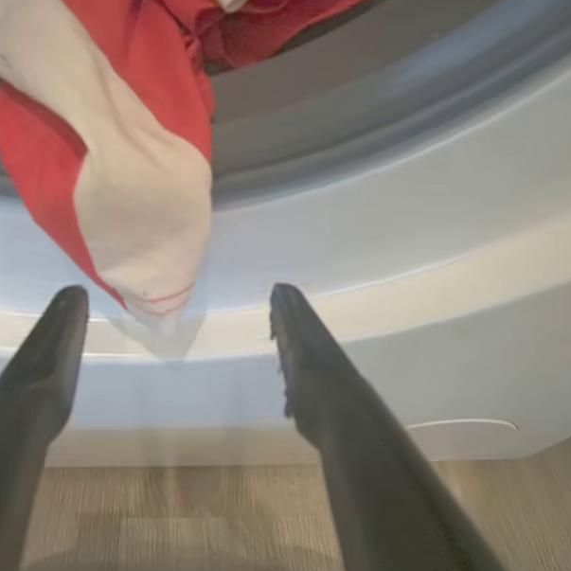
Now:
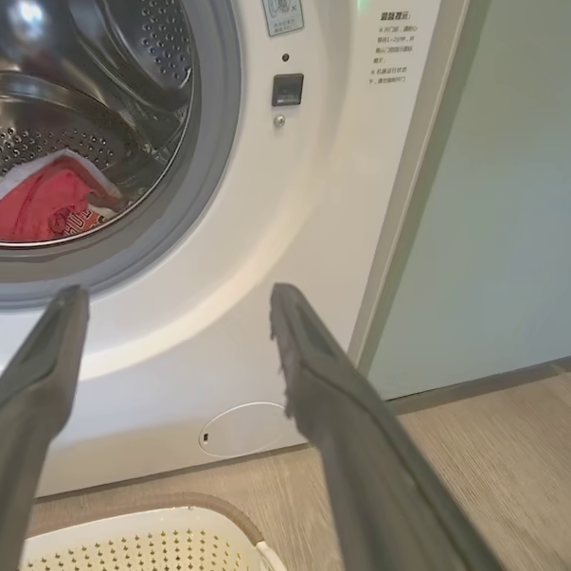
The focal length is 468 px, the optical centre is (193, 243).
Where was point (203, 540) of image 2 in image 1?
out of view
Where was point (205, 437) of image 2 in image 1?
hidden
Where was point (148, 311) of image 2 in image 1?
[336, 260]
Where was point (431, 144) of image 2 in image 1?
out of view
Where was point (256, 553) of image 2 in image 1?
out of view
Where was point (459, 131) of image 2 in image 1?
out of view
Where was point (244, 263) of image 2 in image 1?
out of view
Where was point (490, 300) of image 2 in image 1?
out of view
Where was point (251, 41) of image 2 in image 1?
out of view
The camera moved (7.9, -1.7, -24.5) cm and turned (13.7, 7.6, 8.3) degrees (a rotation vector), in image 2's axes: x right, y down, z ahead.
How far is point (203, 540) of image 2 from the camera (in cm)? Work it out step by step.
In image 1: out of view, so can't triangulate
Estimated depth: about 45.5 cm
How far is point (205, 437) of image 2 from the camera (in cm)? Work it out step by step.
In image 1: hidden, so can't triangulate
Estimated depth: about 55.1 cm
